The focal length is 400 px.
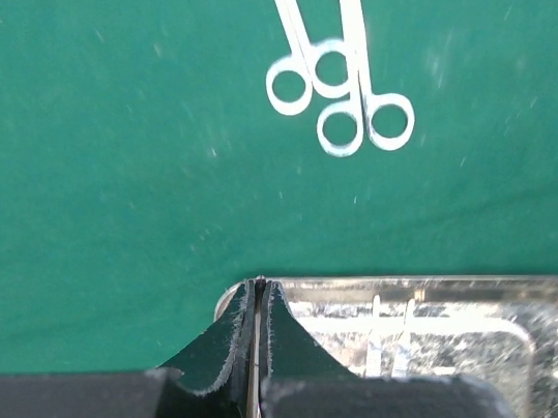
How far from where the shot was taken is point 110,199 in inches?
10.63

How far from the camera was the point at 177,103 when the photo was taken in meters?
0.251

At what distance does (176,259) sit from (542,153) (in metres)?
0.235

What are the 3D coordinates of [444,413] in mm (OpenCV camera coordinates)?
(13, 16, 31)

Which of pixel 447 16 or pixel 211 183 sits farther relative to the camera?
pixel 211 183

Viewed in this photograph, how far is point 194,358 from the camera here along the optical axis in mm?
79

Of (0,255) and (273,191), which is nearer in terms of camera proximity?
(273,191)

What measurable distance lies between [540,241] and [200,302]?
0.221 m

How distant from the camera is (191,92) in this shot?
248mm

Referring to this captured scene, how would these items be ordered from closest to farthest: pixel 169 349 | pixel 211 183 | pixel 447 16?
1. pixel 447 16
2. pixel 211 183
3. pixel 169 349

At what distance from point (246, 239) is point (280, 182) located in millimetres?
43

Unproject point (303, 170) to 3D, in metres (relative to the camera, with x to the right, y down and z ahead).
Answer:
(0.015, -0.024, 0.249)

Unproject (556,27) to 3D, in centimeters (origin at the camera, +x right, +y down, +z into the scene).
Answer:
(15.0, -9.8, 21.5)

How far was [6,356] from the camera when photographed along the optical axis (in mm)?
309

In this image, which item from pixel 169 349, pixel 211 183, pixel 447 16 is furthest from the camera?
pixel 169 349

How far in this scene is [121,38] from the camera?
0.247m

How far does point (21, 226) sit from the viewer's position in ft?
0.930

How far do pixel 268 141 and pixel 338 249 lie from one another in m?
0.081

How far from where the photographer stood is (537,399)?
0.855 feet

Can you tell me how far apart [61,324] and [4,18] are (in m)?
0.208

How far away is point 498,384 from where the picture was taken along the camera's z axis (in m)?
0.262

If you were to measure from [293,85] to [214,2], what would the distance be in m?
0.065

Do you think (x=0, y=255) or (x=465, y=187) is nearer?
(x=465, y=187)
